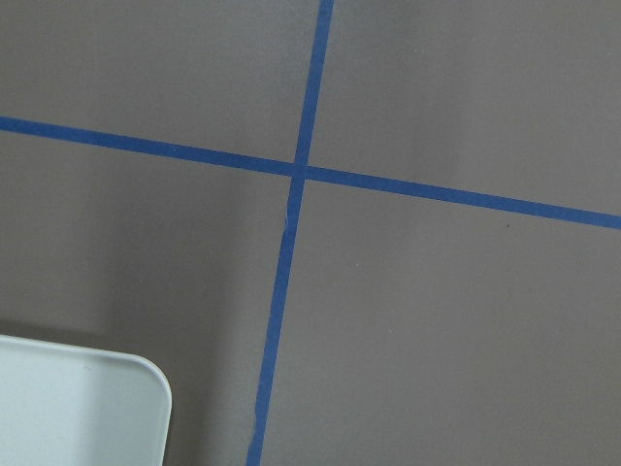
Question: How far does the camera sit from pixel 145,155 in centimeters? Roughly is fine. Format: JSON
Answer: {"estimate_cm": 33}

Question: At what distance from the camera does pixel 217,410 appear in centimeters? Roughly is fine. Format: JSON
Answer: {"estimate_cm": 33}

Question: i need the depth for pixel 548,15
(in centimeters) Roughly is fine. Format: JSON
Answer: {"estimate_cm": 34}

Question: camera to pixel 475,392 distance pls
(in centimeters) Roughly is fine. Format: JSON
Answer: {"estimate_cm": 34}

